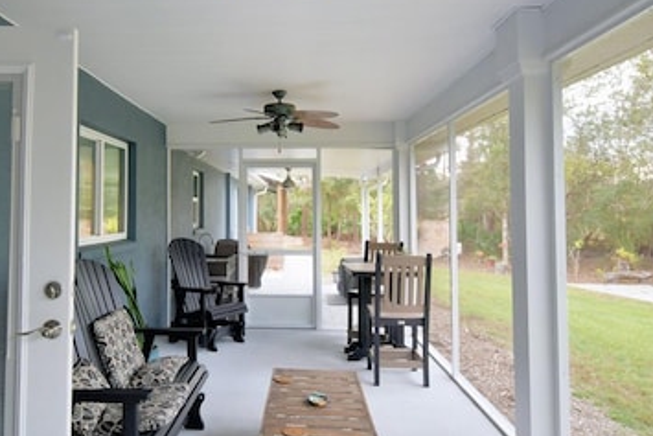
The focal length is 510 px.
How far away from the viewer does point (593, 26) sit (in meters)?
2.28

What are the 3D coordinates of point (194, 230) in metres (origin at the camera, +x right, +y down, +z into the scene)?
(-1.99, 0.18, 7.40)

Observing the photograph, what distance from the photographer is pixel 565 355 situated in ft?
8.85

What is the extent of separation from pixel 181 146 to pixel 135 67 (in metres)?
2.39

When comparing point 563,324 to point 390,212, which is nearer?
point 563,324

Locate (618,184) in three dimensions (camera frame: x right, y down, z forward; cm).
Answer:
(133, -16, 253)

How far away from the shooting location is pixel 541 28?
2.67 metres

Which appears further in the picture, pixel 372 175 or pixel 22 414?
pixel 372 175

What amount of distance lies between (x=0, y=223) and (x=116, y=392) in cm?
85

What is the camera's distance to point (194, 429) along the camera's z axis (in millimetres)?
3223

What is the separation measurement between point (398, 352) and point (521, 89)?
297 centimetres

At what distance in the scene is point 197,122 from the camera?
577 centimetres

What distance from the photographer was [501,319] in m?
3.87

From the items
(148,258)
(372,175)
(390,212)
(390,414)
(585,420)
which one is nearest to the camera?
(585,420)

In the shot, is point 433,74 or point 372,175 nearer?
point 433,74

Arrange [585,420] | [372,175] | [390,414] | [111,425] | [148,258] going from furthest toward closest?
[372,175] → [148,258] → [390,414] → [585,420] → [111,425]

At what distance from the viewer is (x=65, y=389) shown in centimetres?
186

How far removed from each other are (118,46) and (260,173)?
337 centimetres

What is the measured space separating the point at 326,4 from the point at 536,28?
1071 millimetres

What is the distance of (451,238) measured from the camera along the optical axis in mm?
4494

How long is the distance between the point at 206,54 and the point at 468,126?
2.23m

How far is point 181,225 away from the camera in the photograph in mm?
6614

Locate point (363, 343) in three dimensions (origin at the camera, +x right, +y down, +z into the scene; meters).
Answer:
(0.31, 1.15, 4.92)
